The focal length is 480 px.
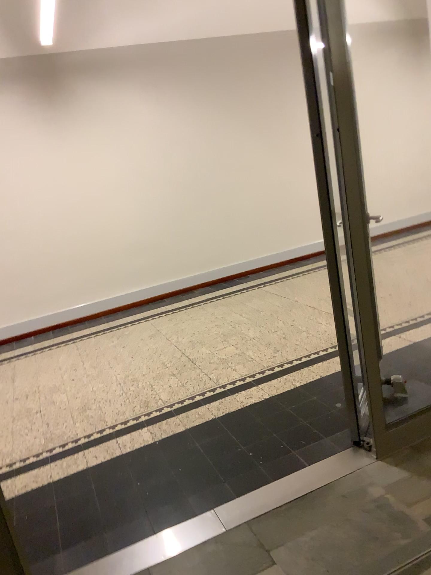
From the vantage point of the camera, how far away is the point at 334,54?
190cm

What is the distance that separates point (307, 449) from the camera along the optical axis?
2.48 m

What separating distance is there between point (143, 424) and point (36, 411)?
1.05 meters

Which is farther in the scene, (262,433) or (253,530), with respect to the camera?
(262,433)

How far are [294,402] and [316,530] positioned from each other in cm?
107

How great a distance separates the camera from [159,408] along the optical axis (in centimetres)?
324

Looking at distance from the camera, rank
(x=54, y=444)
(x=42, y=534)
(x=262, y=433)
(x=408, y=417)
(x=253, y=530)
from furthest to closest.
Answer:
1. (x=54, y=444)
2. (x=262, y=433)
3. (x=408, y=417)
4. (x=42, y=534)
5. (x=253, y=530)

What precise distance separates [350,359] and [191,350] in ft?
6.40

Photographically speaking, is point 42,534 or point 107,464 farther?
point 107,464

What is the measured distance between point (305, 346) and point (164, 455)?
158 cm

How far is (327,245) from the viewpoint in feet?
7.22

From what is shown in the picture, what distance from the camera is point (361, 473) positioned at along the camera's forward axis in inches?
87.2

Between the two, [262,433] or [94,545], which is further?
[262,433]

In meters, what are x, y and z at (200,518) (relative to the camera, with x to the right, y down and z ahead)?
(-0.07, 1.07, 2.15)

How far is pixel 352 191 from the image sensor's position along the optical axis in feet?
6.69

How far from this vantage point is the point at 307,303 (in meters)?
4.77

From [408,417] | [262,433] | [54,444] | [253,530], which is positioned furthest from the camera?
[54,444]

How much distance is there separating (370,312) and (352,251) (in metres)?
0.34

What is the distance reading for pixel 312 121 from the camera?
2.09 metres

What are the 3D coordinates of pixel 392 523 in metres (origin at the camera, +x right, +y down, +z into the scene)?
(0.71, 0.97, 1.91)

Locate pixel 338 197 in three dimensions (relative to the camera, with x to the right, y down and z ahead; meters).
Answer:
(0.54, -0.36, 2.06)

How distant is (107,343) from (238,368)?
1.73 m

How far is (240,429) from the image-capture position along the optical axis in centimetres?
280
